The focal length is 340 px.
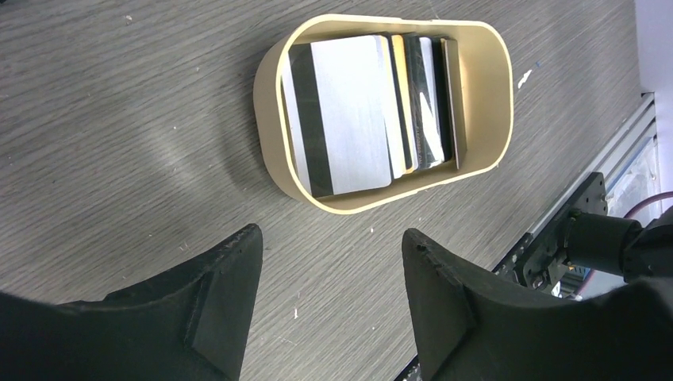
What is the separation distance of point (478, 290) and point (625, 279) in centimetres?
37.5

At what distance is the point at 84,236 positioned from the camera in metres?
0.159

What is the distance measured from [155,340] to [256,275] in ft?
0.254

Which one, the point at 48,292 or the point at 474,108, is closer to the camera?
the point at 48,292

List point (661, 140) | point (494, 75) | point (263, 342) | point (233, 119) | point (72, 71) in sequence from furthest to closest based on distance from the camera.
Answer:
point (661, 140)
point (494, 75)
point (263, 342)
point (233, 119)
point (72, 71)

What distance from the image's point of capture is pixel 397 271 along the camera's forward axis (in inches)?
10.68

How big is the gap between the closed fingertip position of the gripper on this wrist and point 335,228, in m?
0.086

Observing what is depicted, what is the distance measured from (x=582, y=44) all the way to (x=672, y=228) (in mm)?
221

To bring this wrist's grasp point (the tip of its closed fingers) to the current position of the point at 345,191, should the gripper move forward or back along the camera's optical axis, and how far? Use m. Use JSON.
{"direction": "forward", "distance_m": 0.053}

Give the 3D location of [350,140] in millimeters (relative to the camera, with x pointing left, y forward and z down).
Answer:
(-8, 198, -30)

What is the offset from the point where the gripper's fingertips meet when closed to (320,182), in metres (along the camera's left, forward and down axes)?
(0.007, 0.051, -0.023)

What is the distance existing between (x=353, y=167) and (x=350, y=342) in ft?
0.447

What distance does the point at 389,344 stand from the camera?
0.275 m

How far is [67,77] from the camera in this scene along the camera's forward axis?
5.86 inches

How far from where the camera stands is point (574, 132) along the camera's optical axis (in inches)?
15.87

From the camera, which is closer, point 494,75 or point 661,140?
point 494,75

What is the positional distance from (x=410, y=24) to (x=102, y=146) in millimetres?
175

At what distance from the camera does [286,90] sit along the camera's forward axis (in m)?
0.187

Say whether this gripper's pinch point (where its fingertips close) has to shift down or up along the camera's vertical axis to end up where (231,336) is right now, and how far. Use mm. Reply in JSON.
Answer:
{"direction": "down", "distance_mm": 27}

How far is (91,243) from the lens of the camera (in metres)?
0.161

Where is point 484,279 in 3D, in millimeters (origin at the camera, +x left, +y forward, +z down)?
(-37, 85, 22)

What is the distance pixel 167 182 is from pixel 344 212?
3.66 inches

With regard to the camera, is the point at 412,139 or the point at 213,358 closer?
the point at 213,358

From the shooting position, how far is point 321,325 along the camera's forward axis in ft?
0.779

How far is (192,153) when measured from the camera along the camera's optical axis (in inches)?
7.10

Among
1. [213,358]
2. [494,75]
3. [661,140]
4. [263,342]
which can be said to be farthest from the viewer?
[661,140]

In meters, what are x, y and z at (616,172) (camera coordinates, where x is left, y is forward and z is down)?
(-0.396, 0.479, -0.028)
